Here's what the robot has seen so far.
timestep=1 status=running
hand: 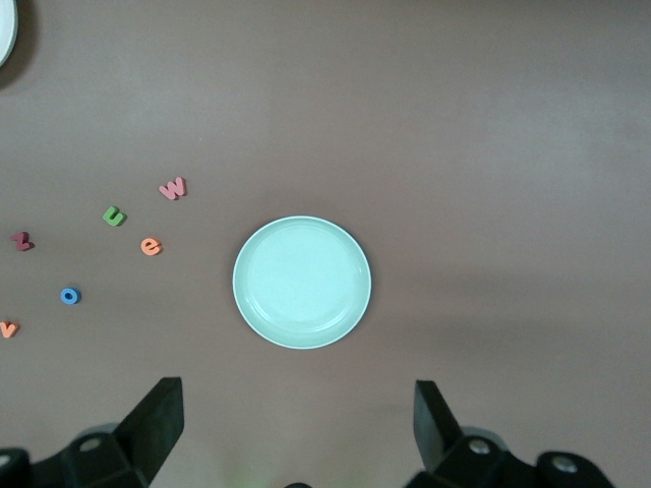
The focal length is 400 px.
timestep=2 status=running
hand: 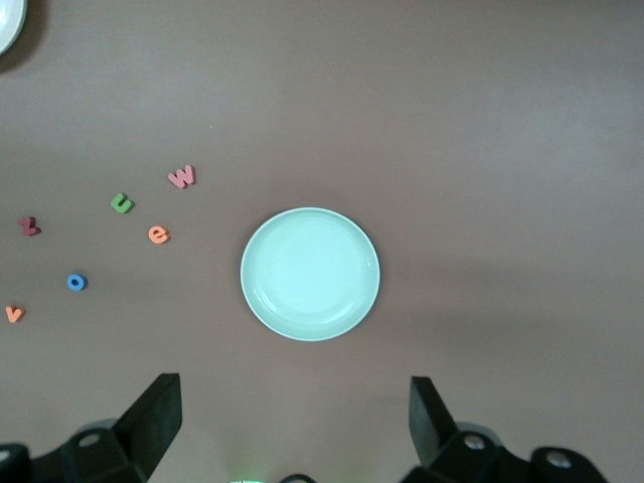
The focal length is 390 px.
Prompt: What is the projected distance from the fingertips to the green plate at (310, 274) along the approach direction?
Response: ~40.8cm

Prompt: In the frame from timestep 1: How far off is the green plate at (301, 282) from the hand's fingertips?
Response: ~41.9cm

